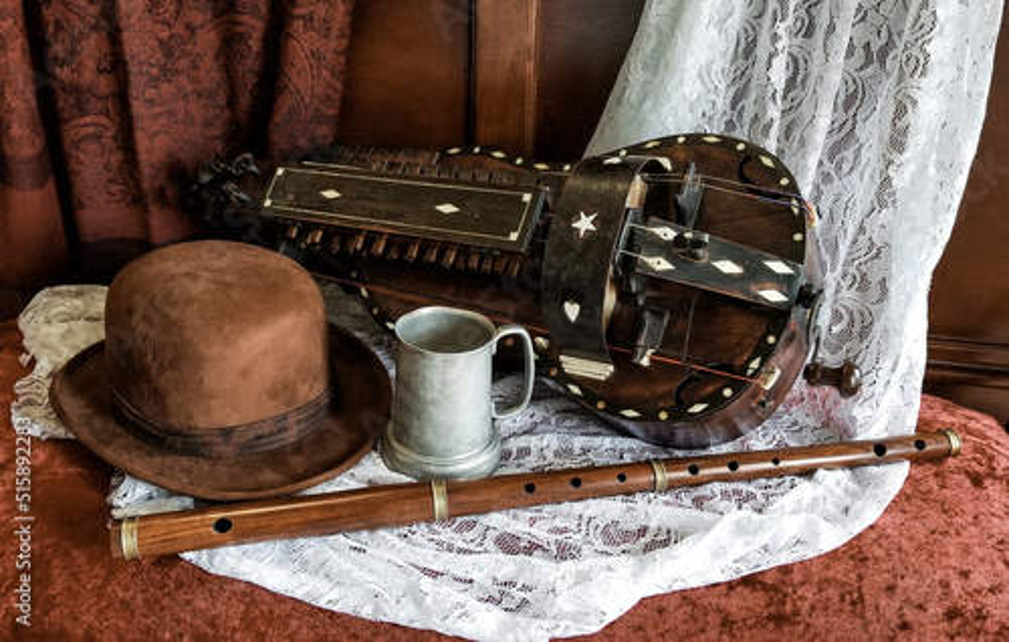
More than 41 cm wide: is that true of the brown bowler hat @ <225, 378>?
no
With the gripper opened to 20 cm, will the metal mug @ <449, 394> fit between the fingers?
yes
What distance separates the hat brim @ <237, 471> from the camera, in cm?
82.3
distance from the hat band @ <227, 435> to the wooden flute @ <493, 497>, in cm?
20.6
